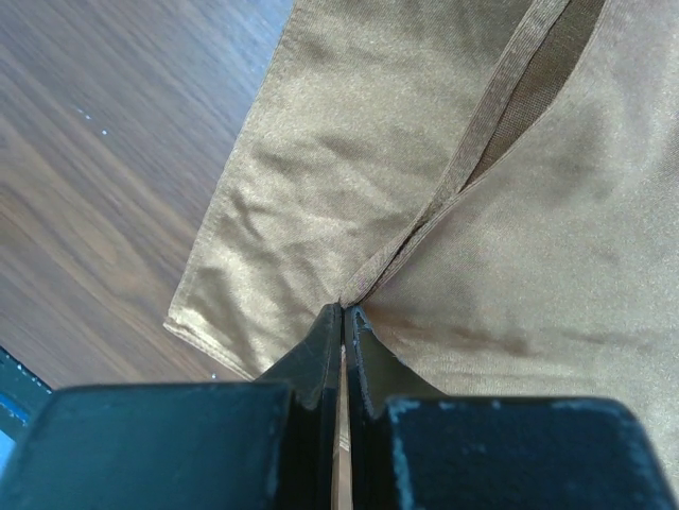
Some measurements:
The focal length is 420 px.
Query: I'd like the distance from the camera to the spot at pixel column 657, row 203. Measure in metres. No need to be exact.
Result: 0.14
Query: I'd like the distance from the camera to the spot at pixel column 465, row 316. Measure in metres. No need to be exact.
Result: 0.18
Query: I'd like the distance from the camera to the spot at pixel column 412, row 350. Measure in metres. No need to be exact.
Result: 0.19
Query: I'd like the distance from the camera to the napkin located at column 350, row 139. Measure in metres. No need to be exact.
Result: 0.16
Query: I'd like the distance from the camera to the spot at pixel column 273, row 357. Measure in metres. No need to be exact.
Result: 0.23
